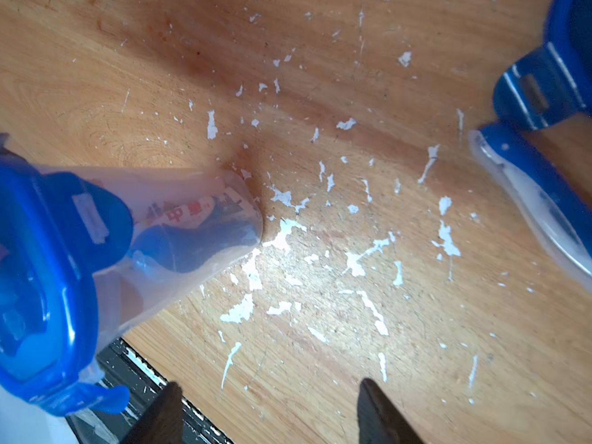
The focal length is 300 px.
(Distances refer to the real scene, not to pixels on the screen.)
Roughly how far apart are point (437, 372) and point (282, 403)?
119 millimetres

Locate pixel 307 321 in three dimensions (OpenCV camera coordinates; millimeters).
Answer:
(7, 68, 224)

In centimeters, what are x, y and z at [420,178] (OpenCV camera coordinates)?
(7.2, -2.4, 18.5)

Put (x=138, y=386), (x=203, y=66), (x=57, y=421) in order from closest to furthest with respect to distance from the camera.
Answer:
(x=203, y=66) → (x=138, y=386) → (x=57, y=421)

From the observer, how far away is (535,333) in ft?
0.579

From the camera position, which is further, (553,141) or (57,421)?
(57,421)

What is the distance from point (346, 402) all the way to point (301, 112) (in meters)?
0.194

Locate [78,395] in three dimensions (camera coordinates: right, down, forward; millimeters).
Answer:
(-76, 56, 99)

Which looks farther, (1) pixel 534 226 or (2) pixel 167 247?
(1) pixel 534 226

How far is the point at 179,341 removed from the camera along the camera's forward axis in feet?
0.897

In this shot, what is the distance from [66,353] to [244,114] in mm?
172

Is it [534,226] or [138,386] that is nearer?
[534,226]

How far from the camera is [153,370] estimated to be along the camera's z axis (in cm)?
29.7

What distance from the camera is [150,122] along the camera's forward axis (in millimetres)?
249

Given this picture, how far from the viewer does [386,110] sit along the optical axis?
0.186 meters

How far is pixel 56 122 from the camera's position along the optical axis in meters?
0.292

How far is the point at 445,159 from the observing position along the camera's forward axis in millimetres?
179

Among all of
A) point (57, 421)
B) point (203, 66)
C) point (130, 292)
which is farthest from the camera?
point (57, 421)

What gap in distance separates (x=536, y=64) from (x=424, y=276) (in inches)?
4.44

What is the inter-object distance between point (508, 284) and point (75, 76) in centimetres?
37.7

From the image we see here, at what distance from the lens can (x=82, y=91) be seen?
0.272 metres

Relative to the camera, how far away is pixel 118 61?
252 mm

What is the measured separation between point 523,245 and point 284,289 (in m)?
0.145
